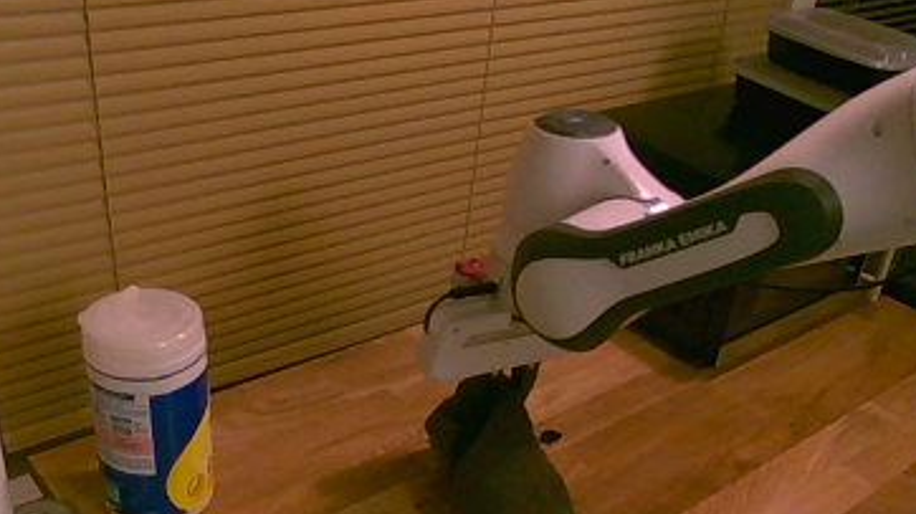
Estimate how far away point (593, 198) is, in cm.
81.8
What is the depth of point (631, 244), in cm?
69.8
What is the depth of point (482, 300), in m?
0.904
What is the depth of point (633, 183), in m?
0.797
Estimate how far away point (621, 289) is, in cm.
71.5
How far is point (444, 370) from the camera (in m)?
0.921
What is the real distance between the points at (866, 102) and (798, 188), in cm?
7.0
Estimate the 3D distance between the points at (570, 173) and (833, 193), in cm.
23.4
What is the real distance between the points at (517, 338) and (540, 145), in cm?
19.6
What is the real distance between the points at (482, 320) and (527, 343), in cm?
6.9
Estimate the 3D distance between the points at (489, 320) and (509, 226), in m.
0.088
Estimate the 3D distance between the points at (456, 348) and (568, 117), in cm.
22.3
